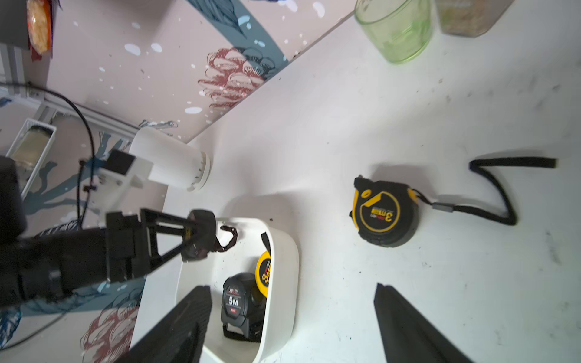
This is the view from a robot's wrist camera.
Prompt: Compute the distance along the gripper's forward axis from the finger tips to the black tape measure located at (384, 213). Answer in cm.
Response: 10.3 centimeters

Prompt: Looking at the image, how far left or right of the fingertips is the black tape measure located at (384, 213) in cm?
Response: right by 8.9 centimeters

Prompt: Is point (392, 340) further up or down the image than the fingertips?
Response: down

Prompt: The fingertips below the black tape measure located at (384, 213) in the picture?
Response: yes

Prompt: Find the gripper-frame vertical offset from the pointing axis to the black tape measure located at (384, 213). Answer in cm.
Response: down by 2.9 centimeters

